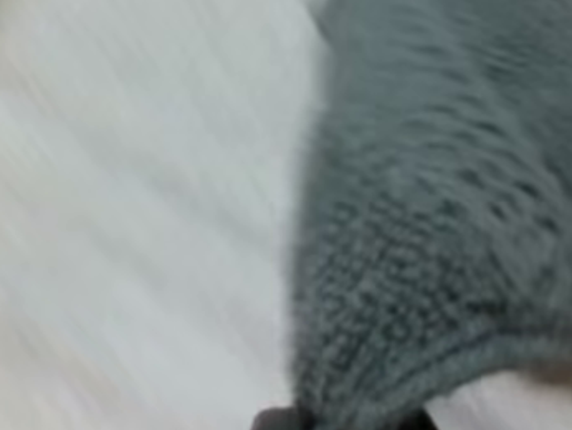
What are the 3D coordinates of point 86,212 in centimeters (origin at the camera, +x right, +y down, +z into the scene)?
(-6.8, -0.1, 34.4)

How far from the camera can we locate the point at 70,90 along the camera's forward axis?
1.131 ft

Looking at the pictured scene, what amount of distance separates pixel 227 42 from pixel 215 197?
0.05 metres

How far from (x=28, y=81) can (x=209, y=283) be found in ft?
0.32

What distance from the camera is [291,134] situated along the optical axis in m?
0.32

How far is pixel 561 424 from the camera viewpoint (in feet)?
0.95

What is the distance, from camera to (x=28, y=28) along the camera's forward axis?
35.0 cm

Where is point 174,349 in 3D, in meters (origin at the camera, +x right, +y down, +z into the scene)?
(-0.037, 0.045, 0.334)

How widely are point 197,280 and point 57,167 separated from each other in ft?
0.21

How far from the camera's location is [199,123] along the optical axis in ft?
1.07

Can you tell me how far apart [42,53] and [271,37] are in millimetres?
86

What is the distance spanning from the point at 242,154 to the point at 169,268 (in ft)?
0.15

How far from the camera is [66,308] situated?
348 millimetres

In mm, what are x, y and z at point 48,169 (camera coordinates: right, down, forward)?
(-82, -16, 349)

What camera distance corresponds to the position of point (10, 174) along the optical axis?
354 millimetres

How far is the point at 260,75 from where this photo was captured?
319 millimetres

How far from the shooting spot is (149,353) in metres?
0.34
